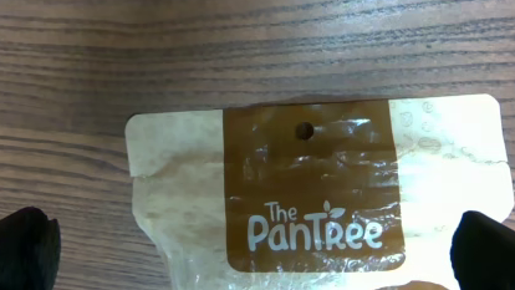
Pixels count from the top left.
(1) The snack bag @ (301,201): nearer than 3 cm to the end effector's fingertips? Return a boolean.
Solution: False
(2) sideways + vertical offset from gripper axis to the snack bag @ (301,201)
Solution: Right 2.4 cm, then down 3.8 cm
